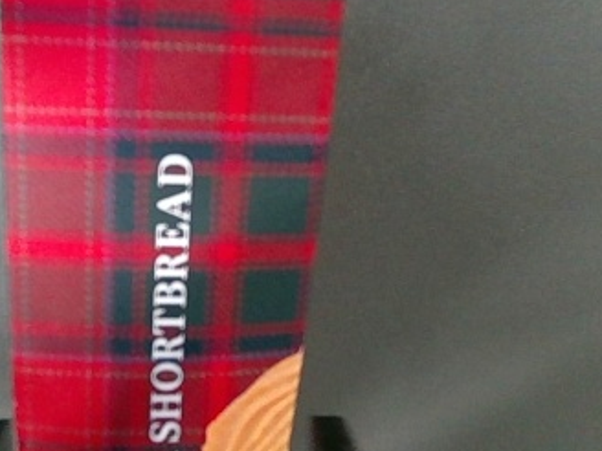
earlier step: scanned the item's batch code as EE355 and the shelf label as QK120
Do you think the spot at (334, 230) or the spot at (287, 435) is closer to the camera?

The spot at (287, 435).

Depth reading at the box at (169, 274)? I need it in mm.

94 mm.

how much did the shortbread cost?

can't tell from the photo

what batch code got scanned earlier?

the batch code scanned earlier was EE355.

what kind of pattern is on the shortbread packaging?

a tartan plaid

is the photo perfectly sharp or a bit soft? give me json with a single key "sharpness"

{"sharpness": "a bit soft"}

